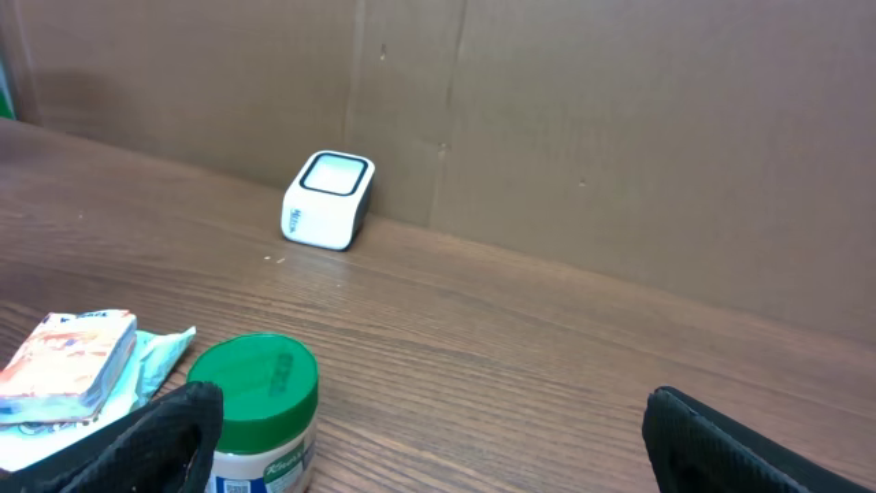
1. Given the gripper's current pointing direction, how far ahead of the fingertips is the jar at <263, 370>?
11.5 centimeters
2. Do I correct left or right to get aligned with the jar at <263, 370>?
left
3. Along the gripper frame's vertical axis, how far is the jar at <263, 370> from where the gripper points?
down 8.8 centimeters
